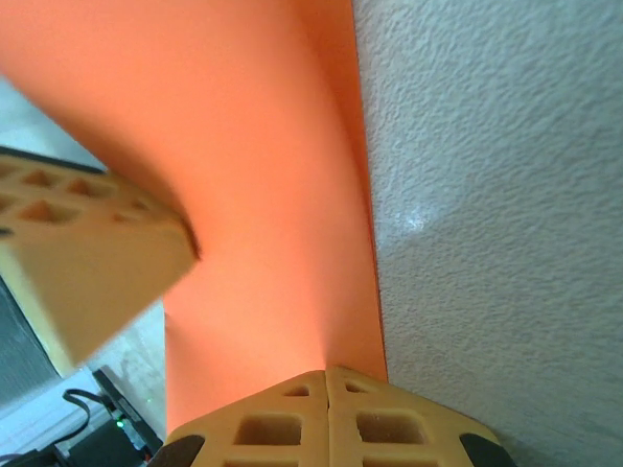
Question: Quick one: lateral offset from the jaws to the orange sheet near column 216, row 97?
Answer: Left by 0.8 in.

Question: how far away is the orange sheet from the camera in this shot
Answer: Approximately 2.7 in.

Question: In the image, to point at the orange sheet, up or down for the end effector?
Answer: Up.

